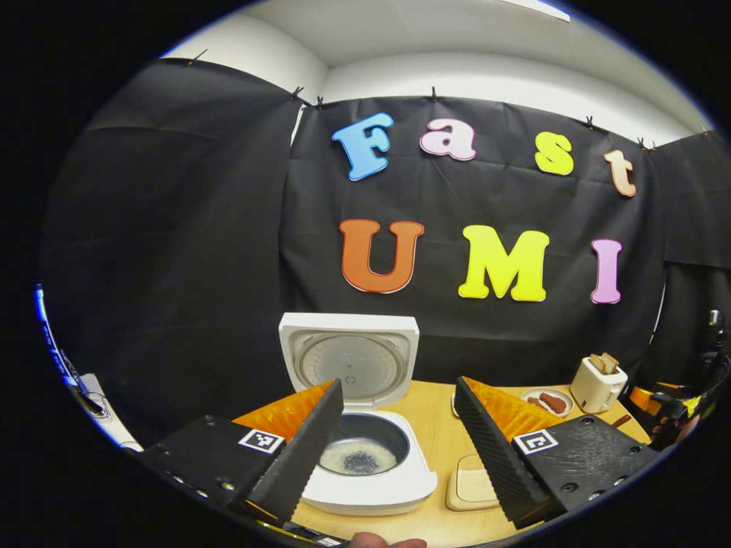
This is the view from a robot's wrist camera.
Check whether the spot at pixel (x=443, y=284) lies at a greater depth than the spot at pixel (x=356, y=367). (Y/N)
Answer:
Y
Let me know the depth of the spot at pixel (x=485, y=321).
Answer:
82.0 centimeters
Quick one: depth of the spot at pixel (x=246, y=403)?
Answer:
80.1 centimeters
